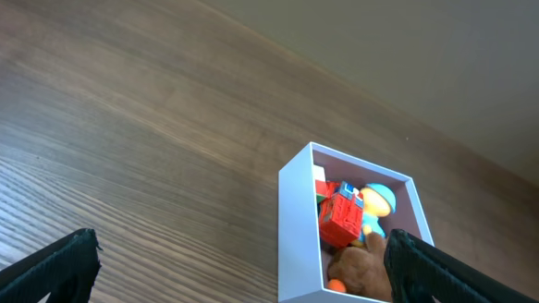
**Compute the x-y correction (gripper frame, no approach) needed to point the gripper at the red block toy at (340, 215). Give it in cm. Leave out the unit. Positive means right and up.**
[+12.6, -19.2]

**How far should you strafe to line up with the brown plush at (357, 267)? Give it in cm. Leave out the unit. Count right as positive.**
+14.0

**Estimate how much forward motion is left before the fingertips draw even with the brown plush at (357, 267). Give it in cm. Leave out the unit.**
18.9

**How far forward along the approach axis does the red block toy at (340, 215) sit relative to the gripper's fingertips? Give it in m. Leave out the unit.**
0.236

